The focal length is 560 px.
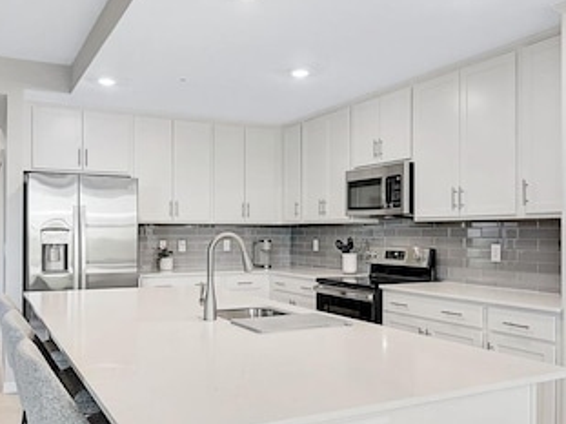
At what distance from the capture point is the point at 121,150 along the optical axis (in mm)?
4887

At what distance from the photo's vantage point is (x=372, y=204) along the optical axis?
14.4 ft

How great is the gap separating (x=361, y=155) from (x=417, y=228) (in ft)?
2.42

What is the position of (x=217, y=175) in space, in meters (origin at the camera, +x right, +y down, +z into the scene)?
(-0.64, -0.34, 5.38)

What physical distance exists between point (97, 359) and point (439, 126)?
2949 millimetres

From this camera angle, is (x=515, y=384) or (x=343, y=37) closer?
(x=515, y=384)

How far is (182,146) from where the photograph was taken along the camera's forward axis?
205 inches

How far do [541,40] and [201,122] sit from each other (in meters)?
3.04

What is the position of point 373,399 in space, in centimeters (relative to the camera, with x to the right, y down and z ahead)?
(21, 43, 129)

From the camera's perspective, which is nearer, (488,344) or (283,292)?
(488,344)

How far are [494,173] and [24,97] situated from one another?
3497mm

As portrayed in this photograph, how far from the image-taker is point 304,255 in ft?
19.4

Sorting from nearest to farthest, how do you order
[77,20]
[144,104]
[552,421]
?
[552,421] → [77,20] → [144,104]

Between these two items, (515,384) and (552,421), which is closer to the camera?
(515,384)

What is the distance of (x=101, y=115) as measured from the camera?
480 cm

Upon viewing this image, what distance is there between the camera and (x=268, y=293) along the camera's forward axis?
17.7 feet

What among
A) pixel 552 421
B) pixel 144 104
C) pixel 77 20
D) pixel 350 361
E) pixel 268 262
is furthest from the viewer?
pixel 268 262

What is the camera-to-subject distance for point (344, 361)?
1.66 meters

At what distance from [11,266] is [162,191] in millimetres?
1447

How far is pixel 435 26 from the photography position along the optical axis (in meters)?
3.04

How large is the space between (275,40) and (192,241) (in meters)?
2.82

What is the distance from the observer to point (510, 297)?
10.7 feet

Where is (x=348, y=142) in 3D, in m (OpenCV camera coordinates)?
(0.54, -0.57, 4.76)
